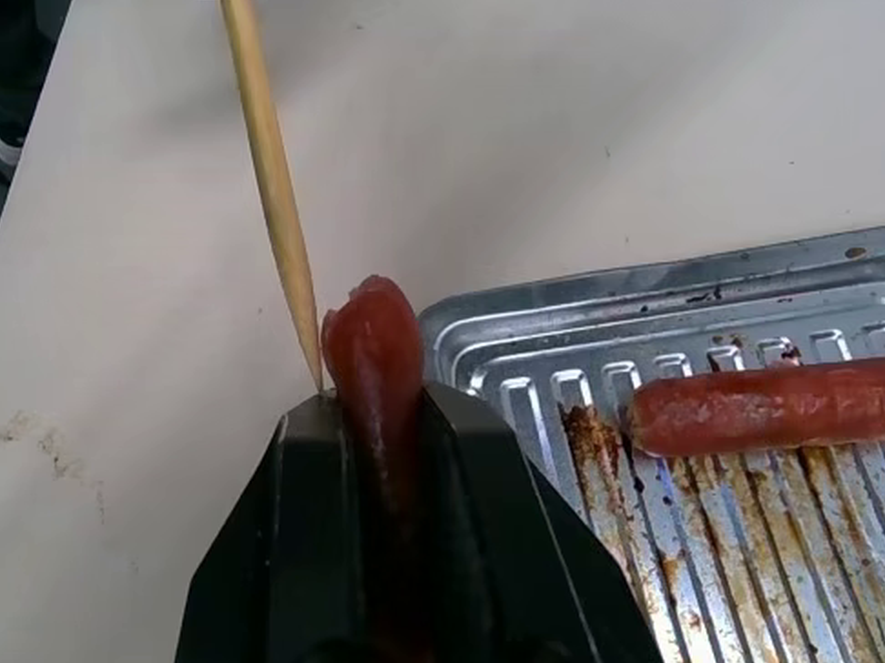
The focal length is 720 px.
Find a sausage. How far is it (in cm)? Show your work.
Location: (864, 399)
Endpoints: (781, 366), (789, 446)
Apparent size = sqrt((789 - 781)^2 + (446 - 366)^2) = 80 px
Actual size ≈ 1.7 cm
Depth = focal length * actual size / apparent size = 720 * 1.7 / 80 = 15.3 cm
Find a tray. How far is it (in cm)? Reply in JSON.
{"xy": [780, 567], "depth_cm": 15.3}
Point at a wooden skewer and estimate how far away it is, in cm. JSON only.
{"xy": [270, 159], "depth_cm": 10.8}
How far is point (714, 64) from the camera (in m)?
0.214
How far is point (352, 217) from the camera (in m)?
0.196
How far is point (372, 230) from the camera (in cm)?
19.4
